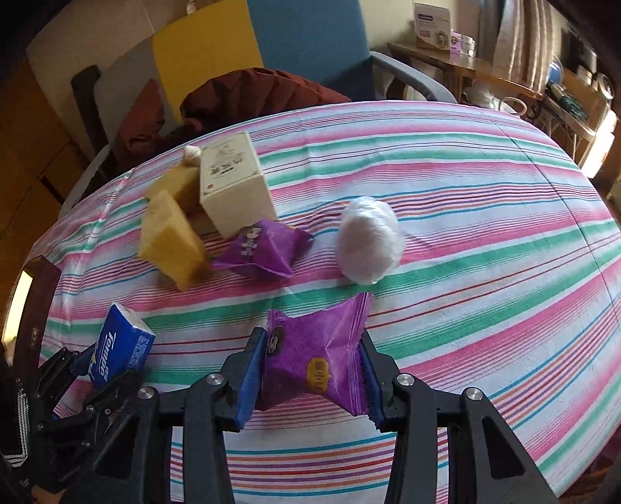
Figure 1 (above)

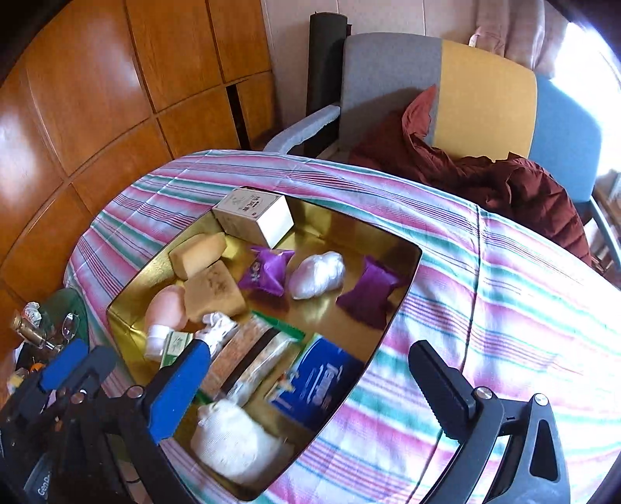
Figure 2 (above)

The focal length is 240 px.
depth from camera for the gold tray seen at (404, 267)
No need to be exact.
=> Depth: 25cm.
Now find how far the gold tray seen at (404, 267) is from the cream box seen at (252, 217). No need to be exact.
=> Estimated: 18cm.
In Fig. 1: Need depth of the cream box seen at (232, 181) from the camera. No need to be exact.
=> The cream box seen at (232, 181) sits about 16cm away.
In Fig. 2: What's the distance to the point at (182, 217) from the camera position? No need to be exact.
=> 40cm or so.
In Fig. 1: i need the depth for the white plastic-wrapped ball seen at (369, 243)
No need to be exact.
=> The camera is 14cm from the white plastic-wrapped ball seen at (369, 243).
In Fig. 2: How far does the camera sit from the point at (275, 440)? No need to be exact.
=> The camera is 15cm from the point at (275, 440).
